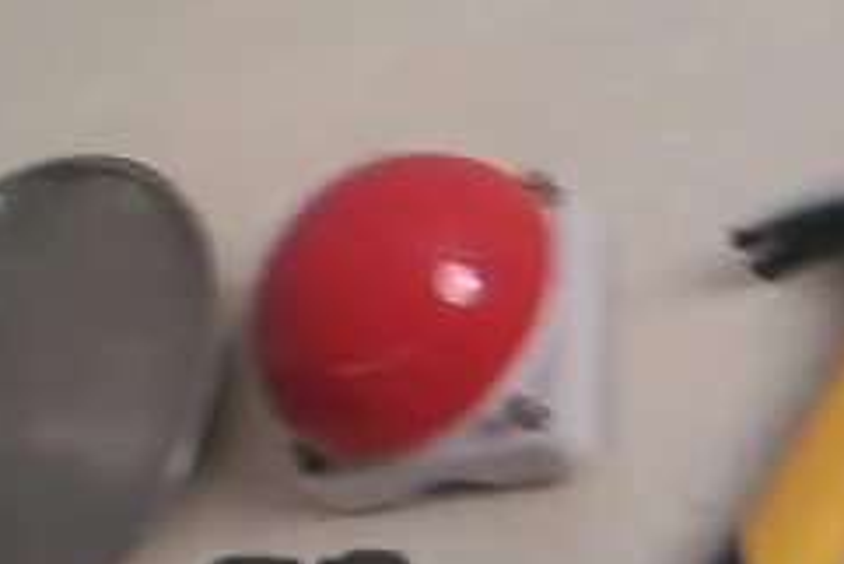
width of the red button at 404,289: 70 millimetres.
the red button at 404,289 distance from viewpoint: 440 millimetres.
